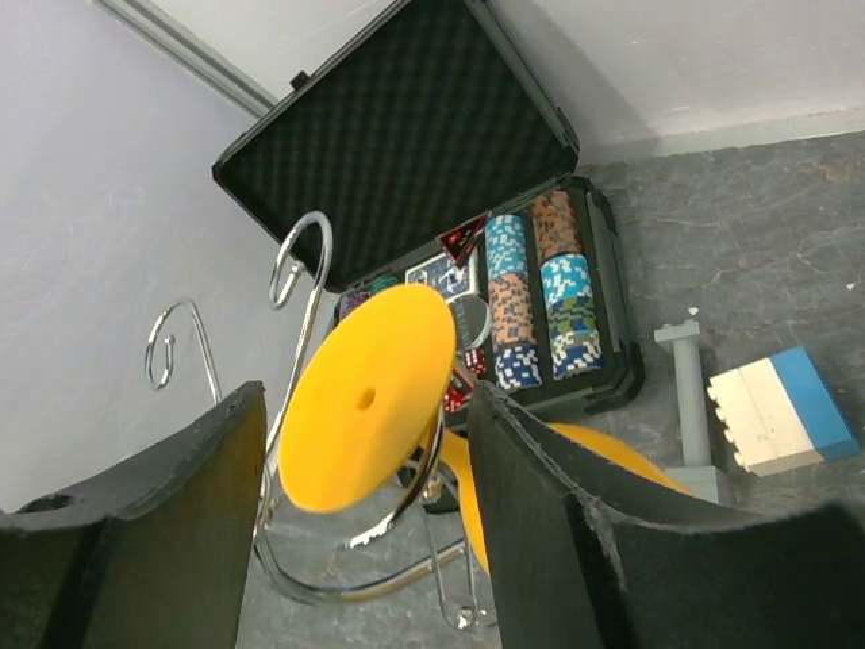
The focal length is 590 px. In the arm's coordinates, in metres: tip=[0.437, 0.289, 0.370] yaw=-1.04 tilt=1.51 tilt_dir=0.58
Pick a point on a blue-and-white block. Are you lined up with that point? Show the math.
Blue-and-white block: at (787, 429)
Where the gripper would land, going straight down: (406, 411)
Gap right in the picture ≈ 0.053 m
Gap up in the picture ≈ 0.079 m, ignoring height (the point only appears below the landing spot because of the viewpoint)
Picture right, in the arm's axes = (cos(yaw), sin(yaw)) = (cos(-1.04), sin(-1.04)) = (0.506, -0.862)
Picture up, in the arm's axes = (-sin(yaw), cos(yaw)) = (0.862, 0.506)
Move = gap right · picture right + gap up · picture up = 0.053 · (0.506, -0.862) + 0.079 · (0.862, 0.506) = (0.095, -0.006) m
Target = tip + move = (0.437, 0.289) + (0.095, -0.006) = (0.532, 0.283) m
Length of the move = √(0.095² + (-0.006)²) = 0.095 m
Lined up (within 0.02 m)? 0.095 ≥ 0.02, so no
